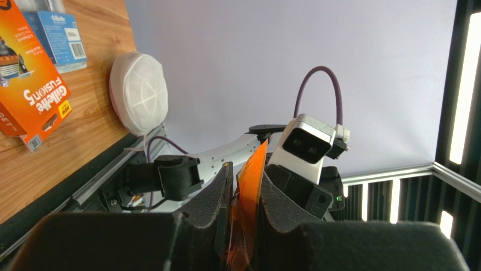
- camera depth of the orange box at pixel (35, 108): 29 cm
- the orange box at pixel (35, 108) lateral offset from jaws: Left 25 cm
